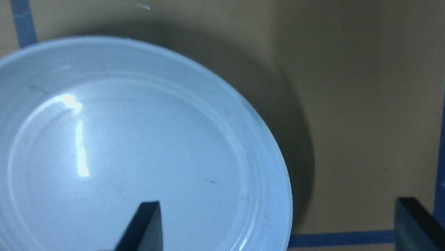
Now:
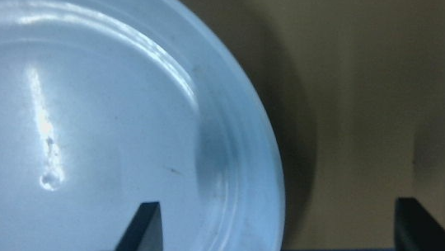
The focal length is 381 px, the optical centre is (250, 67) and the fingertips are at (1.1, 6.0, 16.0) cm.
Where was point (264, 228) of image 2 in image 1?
[278, 220]
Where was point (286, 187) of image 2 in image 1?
[293, 192]
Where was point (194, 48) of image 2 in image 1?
[224, 99]
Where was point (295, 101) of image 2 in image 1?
[299, 132]
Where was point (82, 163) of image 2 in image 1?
[147, 177]
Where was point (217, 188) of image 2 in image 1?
[244, 193]
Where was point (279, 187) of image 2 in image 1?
[288, 192]
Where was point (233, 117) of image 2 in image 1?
[255, 145]
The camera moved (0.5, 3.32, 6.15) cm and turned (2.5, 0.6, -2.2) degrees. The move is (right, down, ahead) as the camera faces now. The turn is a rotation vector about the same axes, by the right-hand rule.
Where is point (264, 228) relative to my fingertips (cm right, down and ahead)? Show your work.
In image 1: (278, 220)
Lens distortion: small
With the camera's turn undone = (278, 220) rotated by (-2.5, -0.6, 2.2) degrees = (268, 240)
Disparity in y = 240 - 228 = 12 px
Pixels from centre = 240 - 67 = 173 px
Depth = (focal length × move down - pixels from centre × move ahead) / disparity = (381 × 3.32 - 173 × 6.15) / 12 = (1264.92 - 1063.95) / 12 = 200.97 / 12 = 16.7 cm
Right of the camera = (x - centre x) × depth / focal length = (264 - 250) × 16.7 / 381 = 0.6 cm
Down from the camera = (y - centre y) × depth / focal length = (228 - 67) × 16.7 / 381 = 7.1 cm
From the fingertips = (right, down, depth) - fingertips = (0.6, 7.1, 16.7) - (1.1, 6.0, 16.0) = (-0.5, 1.1, 0.7) cm
Would the fingertips close on that exact spot? maybe
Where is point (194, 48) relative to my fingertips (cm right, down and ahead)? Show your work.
In image 1: (224, 99)
Lens distortion: small
With the camera's turn undone = (224, 99) rotated by (-2.5, -0.6, 2.2) degrees = (218, 115)
Disparity in y = 115 - 48 = 67 px
Pixels from centre = 115 - 67 = 48 px
Depth = (focal length × move down - pixels from centre × move ahead) / disparity = (381 × 3.32 - 48 × 6.15) / 67 = (1264.92 - 295.2) / 67 = 969.72 / 67 = 14.5 cm
Right of the camera = (x - centre x) × depth / focal length = (194 - 250) × 14.5 / 381 = -2.1 cm
Down from the camera = (y - centre y) × depth / focal length = (48 - 67) × 14.5 / 381 = -0.7 cm
From the fingertips = (right, down, depth) - fingertips = (-2.1, -0.7, 14.5) - (1.1, 6.0, 16.0) = (-3.2, -6.7, -1.5) cm
Would the fingertips close on that exact spot? no
